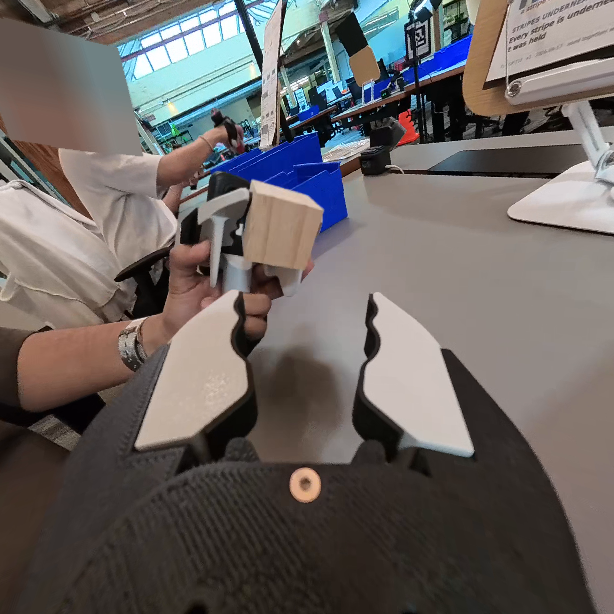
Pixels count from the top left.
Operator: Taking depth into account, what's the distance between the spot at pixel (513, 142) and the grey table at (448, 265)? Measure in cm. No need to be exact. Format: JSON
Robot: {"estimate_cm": 41}
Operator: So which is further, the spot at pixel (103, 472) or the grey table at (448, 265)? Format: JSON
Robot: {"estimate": "grey table at (448, 265)"}
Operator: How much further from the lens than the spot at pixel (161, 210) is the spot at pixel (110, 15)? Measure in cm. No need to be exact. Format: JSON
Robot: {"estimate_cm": 309}
